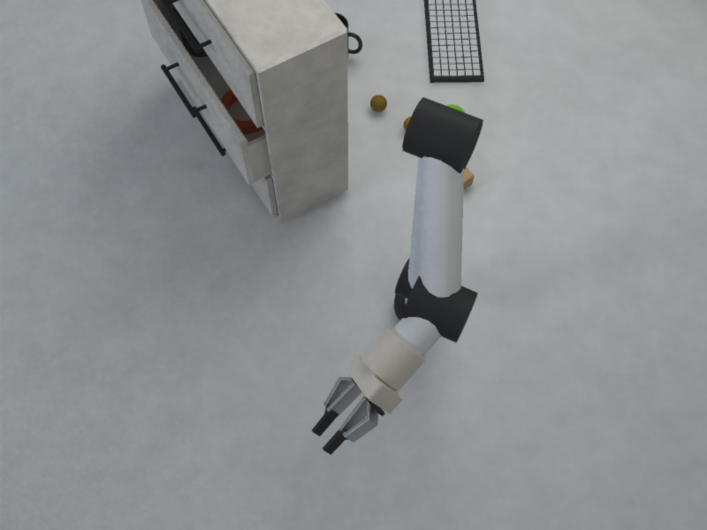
**For the point at (x=217, y=82) and the point at (x=671, y=527), how much farther from the camera is the first?**
about 0.24 metres

**How far from the camera would you say the ball at (x=378, y=103) is?**
about 1.90 metres

**Give me the depth of the point at (x=329, y=94).**
about 1.50 metres

**If I drew a straight line from the ball at (x=378, y=103) to the point at (x=272, y=97), how long would it be?**
about 0.53 metres

**Give the depth of the point at (x=260, y=54) relative to the camera.**
about 1.37 metres

